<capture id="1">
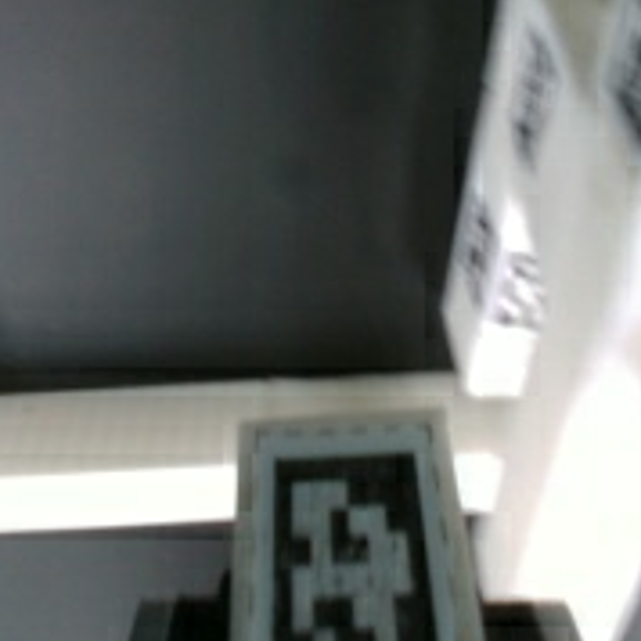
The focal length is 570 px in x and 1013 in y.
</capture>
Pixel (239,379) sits 26.8 cm from the camera.
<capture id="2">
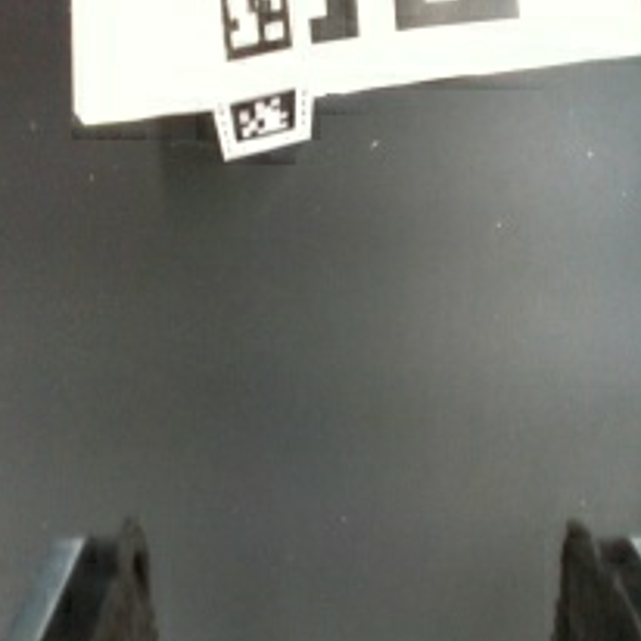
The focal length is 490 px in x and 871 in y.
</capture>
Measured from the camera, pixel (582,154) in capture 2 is 17.8 cm away.
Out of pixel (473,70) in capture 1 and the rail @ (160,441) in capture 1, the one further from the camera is the rail @ (160,441) in capture 1.
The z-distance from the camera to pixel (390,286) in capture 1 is 24.8 cm.
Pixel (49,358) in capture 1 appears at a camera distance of 26.3 cm.
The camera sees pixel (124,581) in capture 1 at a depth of 32.6 cm.
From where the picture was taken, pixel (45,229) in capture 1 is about 23.7 cm away.
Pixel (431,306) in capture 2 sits 17.0 cm from the camera.
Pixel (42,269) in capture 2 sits 16.2 cm from the camera.
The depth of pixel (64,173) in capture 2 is 16.5 cm.
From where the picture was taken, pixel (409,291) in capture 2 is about 17.0 cm away.
